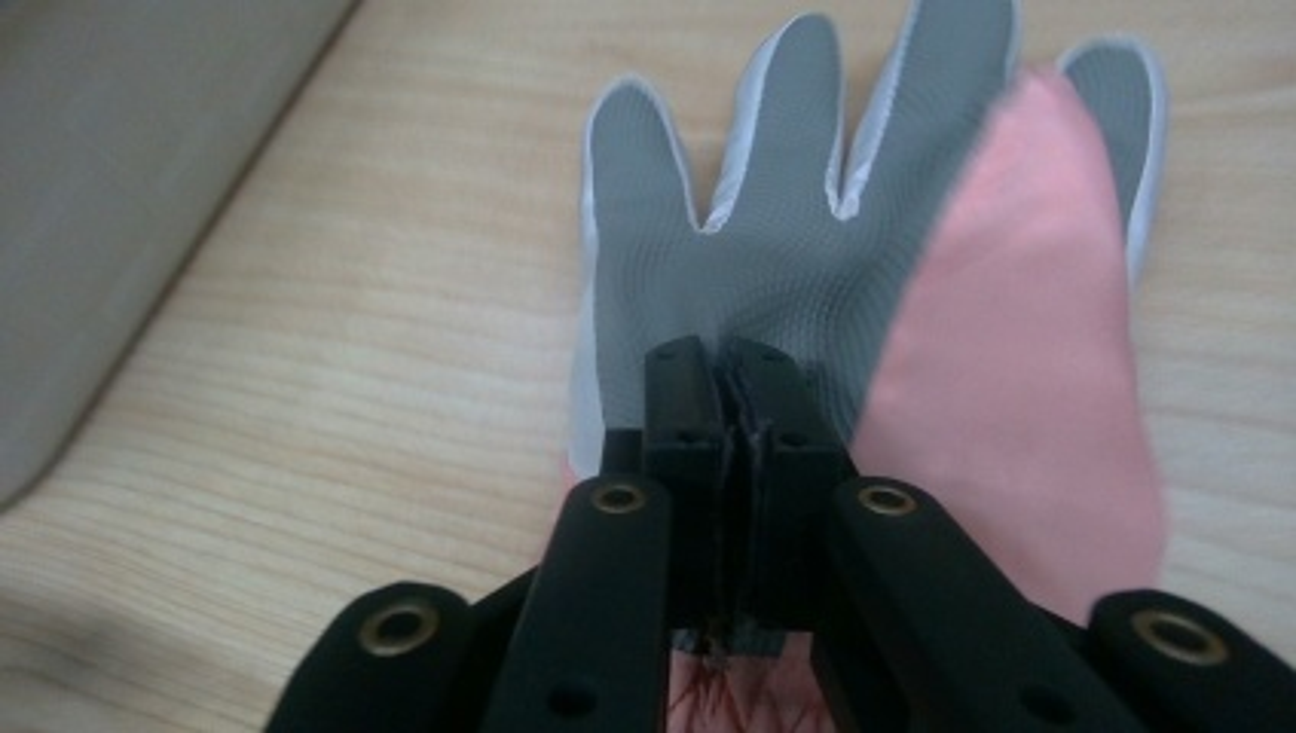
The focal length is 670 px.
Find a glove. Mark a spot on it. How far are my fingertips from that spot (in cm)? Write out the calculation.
Where the fingertips would meet: at (699, 404), depth ≈ 11.2 cm
Glove: at (921, 267), depth ≈ 13.9 cm
Ahead = object depth - fingertip depth = 13.9 - 11.2 = 2.7 cm
Right of the fingertips ≈ 4.9 cm
Down from the fingertips ≈ -2.7 cm
Straight-line distance = √(ahead² + right² + down²) = √(2.7² + 4.9² + (-2.7)²) = 6.2 cm
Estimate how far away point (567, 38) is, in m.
0.219
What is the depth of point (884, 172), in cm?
14.8
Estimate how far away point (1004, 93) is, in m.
0.144
